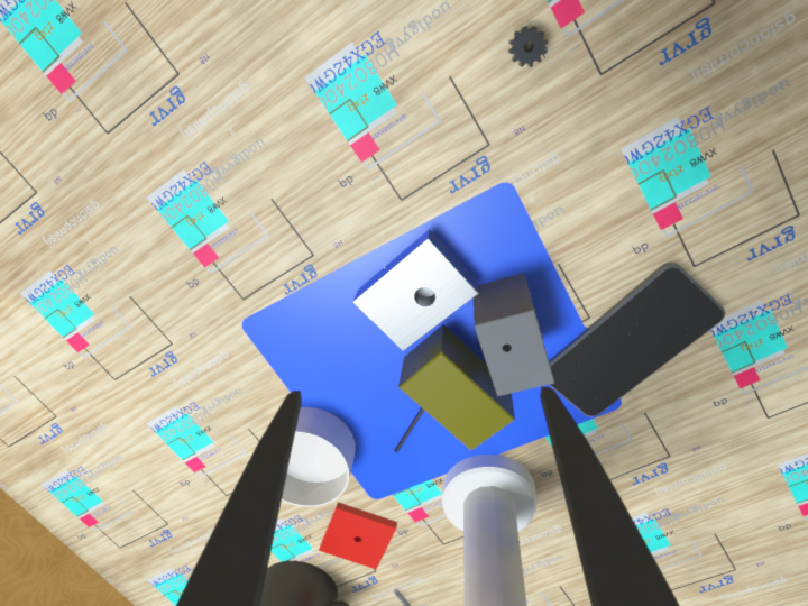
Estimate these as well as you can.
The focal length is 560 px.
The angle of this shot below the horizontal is 64°.
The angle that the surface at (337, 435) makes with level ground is 89°.
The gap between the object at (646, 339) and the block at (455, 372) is 28 millimeters.
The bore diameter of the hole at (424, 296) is 17 millimeters.
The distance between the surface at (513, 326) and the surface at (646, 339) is 136 millimeters.
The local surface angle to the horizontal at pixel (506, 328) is 0°.
